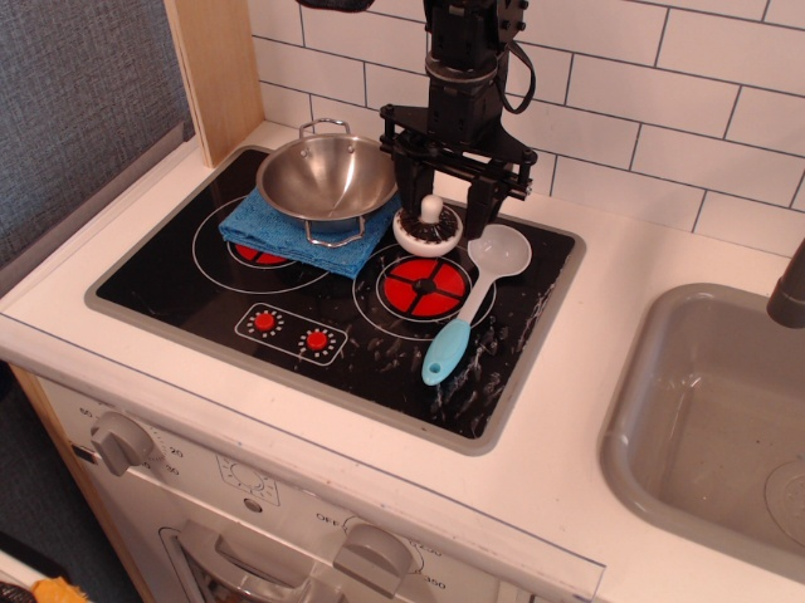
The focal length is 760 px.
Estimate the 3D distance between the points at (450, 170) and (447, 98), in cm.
5.2
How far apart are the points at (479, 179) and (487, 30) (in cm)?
8.5
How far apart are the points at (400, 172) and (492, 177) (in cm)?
6.3
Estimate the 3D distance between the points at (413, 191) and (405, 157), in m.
0.027
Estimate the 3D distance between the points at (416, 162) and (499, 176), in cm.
5.4
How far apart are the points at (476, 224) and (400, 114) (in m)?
0.081
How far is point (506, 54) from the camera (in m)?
0.438
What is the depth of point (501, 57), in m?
0.433
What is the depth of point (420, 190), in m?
0.499
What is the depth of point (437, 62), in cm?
41.8
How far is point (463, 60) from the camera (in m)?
0.409
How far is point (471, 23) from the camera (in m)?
0.393
